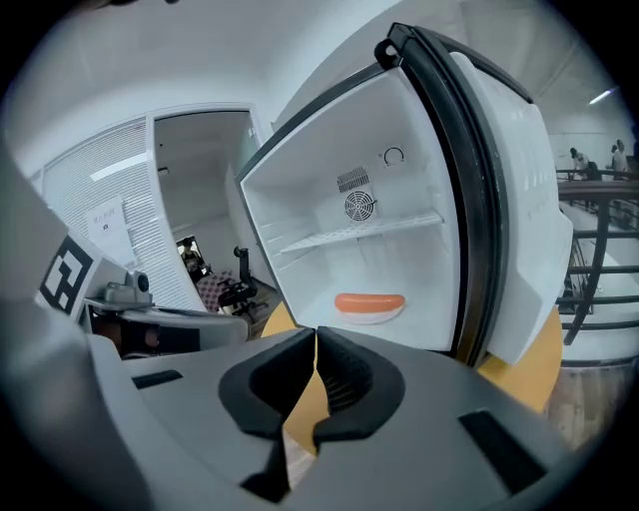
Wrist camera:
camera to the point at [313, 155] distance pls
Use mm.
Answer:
294 mm
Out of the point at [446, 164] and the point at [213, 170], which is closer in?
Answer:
the point at [446, 164]
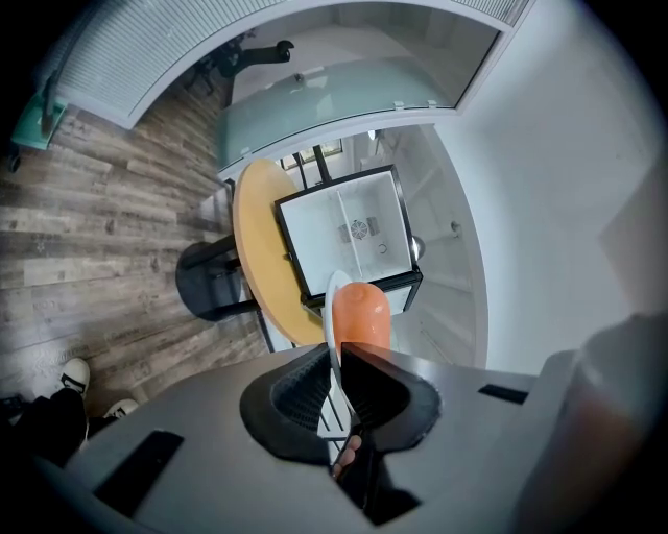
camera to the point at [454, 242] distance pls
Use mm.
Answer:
2758 mm
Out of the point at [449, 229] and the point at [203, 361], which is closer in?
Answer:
the point at [203, 361]
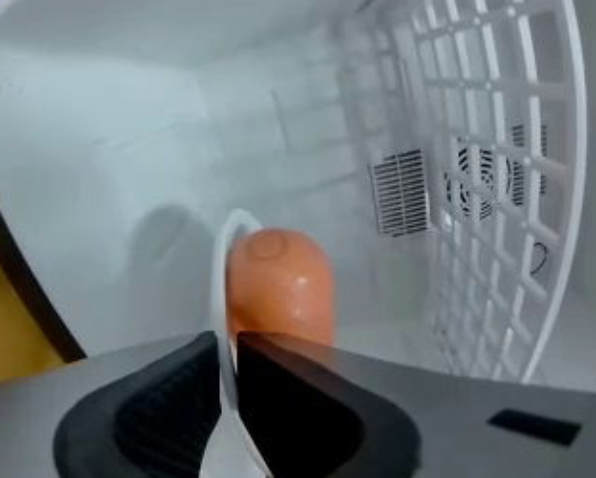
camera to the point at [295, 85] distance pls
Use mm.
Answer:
235 mm
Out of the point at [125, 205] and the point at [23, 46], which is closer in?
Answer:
the point at [23, 46]
